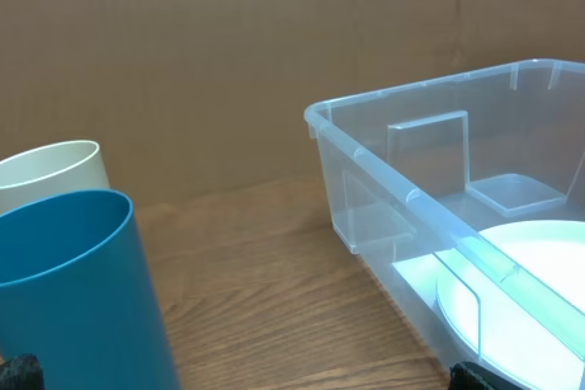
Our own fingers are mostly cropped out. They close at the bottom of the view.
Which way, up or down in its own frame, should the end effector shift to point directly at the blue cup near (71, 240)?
In the end effector's frame, the vertical direction toward the blue cup near (71, 240) is down.

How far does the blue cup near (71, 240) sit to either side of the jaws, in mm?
Taken left-right from the claw, the blue cup near (71, 240) is located 104 millimetres to the left.

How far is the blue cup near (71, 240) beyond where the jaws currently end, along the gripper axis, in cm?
Only counting the approach direction, the blue cup near (71, 240) is forward of the fingertip plane by 14.3 centimetres.

